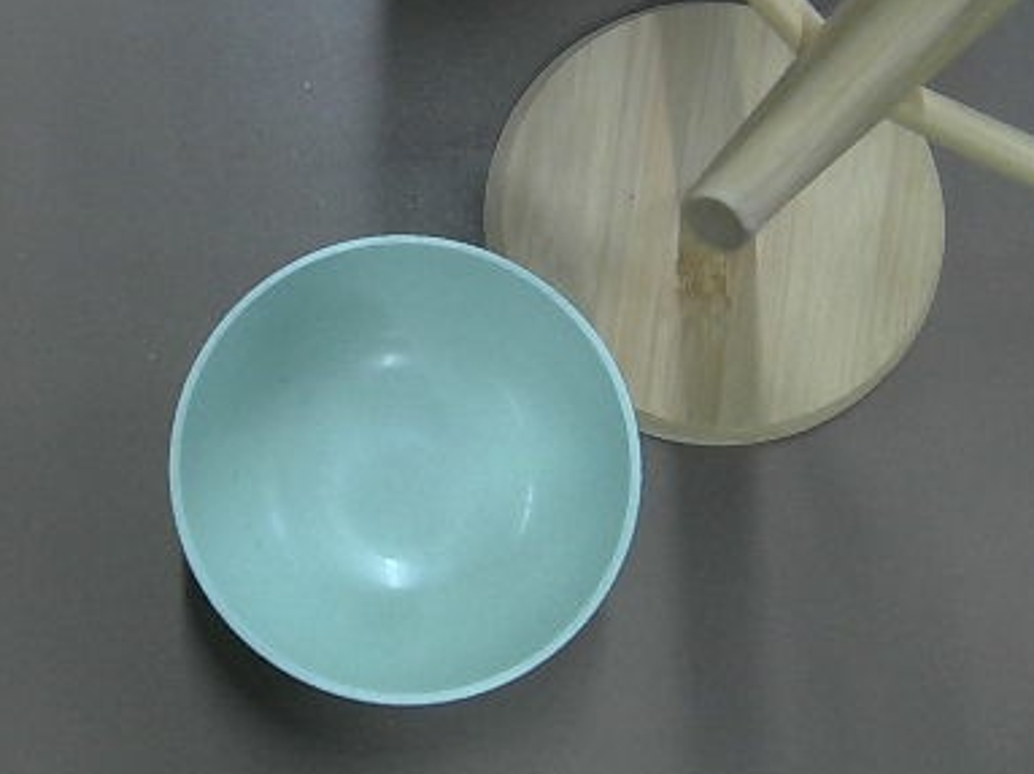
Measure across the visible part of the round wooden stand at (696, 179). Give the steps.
Actual size ≈ 14.8 cm
Opposite edges: (581, 42), (870, 388)
Apparent size = √((870 - 581)² + (388 - 42)²) = 451 px
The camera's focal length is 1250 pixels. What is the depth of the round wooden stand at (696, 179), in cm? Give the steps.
Depth = focal length × actual size / apparent size = 1250 × 14.8 / 451 = 41.0 cm
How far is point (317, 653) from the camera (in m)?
0.36
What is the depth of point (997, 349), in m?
0.41
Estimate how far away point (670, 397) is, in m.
0.40
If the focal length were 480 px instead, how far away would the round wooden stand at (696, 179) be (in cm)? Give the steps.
Depth = focal length × actual size / apparent size = 480 × 14.8 / 451 = 15.8 cm
